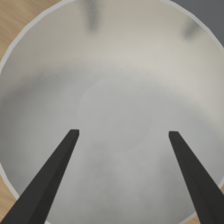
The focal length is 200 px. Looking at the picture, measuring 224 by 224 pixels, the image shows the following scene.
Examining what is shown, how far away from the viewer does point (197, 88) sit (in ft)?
0.609

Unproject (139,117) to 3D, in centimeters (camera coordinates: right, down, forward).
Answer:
(2.8, 0.6, 20.5)

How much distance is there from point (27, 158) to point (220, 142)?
0.162 metres

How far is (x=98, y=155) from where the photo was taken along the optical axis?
20.2 cm

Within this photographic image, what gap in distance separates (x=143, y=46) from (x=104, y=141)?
9.8 centimetres

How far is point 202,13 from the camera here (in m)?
0.211

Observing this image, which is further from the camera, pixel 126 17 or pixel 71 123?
pixel 71 123

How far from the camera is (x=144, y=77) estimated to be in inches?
7.94

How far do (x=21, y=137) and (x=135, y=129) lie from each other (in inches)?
4.13

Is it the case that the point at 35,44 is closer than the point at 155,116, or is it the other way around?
the point at 35,44

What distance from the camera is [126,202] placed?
0.604 feet

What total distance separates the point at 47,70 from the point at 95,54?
46 millimetres

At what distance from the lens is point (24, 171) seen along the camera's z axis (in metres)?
0.160

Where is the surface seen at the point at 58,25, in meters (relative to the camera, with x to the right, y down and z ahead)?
(-0.041, -0.066, 0.156)

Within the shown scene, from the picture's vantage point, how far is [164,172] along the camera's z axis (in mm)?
194

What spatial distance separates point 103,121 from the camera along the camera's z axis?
201 millimetres
